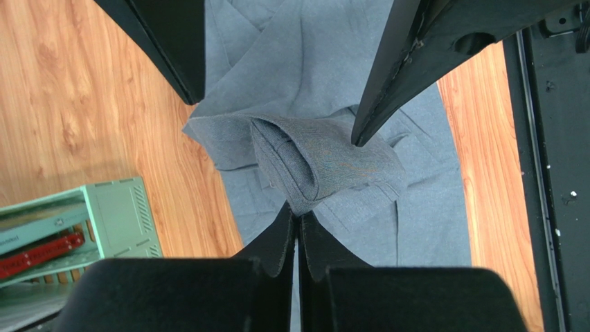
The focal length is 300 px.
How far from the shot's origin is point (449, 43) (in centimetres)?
7.5

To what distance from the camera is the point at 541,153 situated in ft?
1.043

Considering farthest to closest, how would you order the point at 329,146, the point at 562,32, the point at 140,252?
the point at 140,252
the point at 562,32
the point at 329,146

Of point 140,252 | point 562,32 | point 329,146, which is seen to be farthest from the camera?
point 140,252

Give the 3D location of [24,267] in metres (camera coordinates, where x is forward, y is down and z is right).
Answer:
(0.341, 0.114, -0.317)

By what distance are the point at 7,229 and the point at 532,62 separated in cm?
57.3

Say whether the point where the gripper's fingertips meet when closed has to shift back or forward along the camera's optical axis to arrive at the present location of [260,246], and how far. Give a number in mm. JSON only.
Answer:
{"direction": "back", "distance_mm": 62}

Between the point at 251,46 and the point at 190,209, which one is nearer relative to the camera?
the point at 251,46

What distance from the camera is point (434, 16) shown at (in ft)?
0.226

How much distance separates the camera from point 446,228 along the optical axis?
334mm

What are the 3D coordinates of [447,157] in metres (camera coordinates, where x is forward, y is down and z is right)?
(0.328, -0.013, 0.162)

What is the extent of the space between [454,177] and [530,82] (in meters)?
0.126

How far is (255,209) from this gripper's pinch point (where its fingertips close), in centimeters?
22.6

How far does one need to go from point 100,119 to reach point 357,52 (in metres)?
0.346

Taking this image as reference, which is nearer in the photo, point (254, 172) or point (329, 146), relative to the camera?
point (329, 146)

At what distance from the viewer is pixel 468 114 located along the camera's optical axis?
1.070 feet

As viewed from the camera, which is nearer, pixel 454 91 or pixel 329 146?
pixel 329 146

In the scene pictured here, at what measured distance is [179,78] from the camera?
12.4cm

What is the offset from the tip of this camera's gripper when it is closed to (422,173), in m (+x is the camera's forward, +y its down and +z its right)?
(0.181, -0.013, 0.137)

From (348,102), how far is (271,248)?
267 mm

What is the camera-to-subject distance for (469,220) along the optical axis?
1.098 ft

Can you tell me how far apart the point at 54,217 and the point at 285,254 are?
1.302ft

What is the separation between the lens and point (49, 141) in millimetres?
416

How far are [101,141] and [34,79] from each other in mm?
132

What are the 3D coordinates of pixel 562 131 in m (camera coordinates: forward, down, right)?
(0.310, -0.040, 0.275)

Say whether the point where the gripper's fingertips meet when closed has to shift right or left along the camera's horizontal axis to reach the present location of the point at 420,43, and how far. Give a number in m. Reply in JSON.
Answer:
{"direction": "right", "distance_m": 0.033}

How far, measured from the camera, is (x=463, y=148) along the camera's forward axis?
1.081ft
